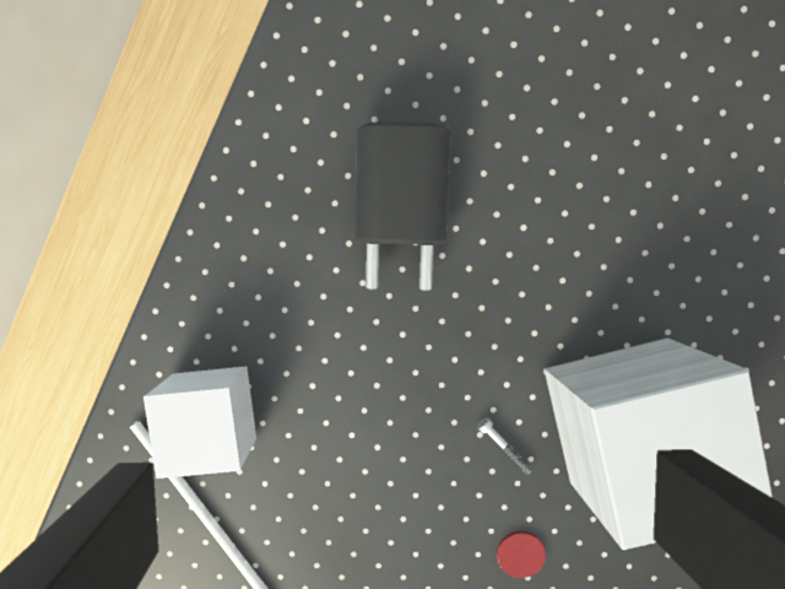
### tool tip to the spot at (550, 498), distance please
13.8 cm

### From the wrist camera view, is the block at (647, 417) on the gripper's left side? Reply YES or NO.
NO

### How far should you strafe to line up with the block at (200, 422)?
left by 6.0 cm

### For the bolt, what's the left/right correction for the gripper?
right by 4.8 cm

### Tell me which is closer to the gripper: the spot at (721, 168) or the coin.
the coin

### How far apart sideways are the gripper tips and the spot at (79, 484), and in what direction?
left by 11.7 cm

